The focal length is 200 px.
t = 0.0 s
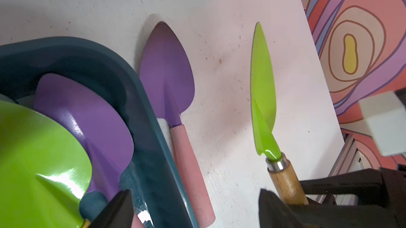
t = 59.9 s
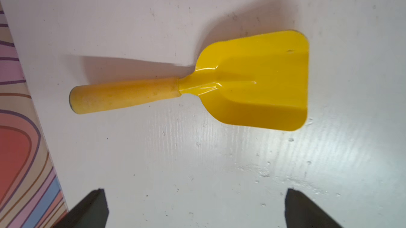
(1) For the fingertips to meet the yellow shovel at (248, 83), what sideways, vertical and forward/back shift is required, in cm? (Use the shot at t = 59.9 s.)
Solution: Right 4.3 centimetres, up 1.9 centimetres, forward 8.2 centimetres
